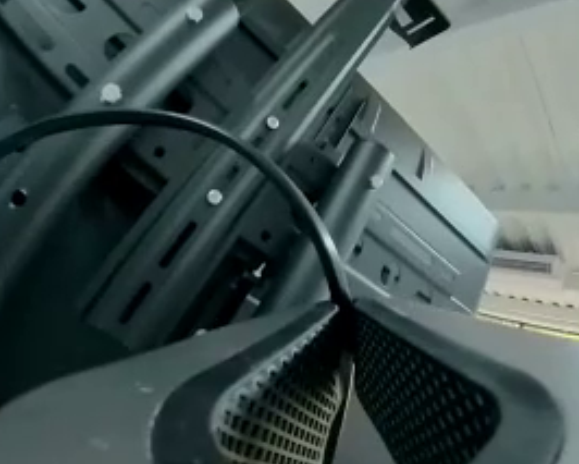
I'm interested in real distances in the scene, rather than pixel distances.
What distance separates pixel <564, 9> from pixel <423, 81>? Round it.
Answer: Straight line: 1.2 metres.
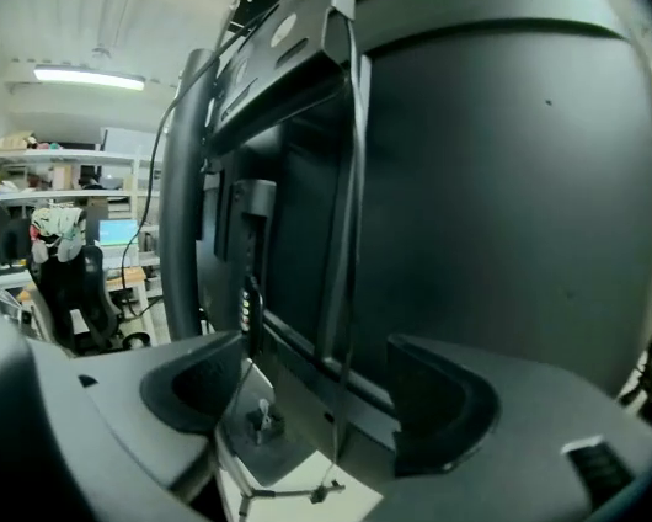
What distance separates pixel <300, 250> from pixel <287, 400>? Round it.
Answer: Straight line: 0.2 metres.
